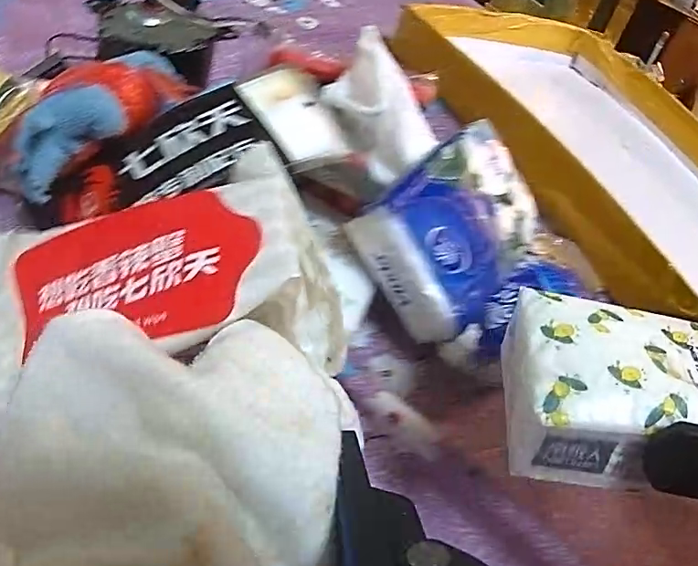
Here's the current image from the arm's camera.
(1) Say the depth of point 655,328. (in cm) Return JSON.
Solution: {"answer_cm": 14}
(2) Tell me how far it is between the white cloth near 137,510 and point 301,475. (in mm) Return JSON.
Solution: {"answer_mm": 29}
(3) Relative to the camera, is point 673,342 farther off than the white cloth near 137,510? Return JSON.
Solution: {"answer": true}
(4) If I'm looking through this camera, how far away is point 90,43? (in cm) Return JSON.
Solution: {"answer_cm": 30}
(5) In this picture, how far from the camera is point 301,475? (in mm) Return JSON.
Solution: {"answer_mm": 93}
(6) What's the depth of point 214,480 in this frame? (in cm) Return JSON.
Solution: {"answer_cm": 9}
